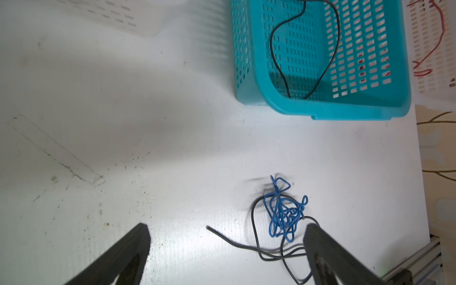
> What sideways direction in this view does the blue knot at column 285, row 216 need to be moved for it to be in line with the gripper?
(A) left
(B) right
(A)
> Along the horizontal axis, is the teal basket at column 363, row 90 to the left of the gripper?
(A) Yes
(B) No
(B)
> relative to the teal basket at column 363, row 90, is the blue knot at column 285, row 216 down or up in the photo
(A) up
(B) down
(B)
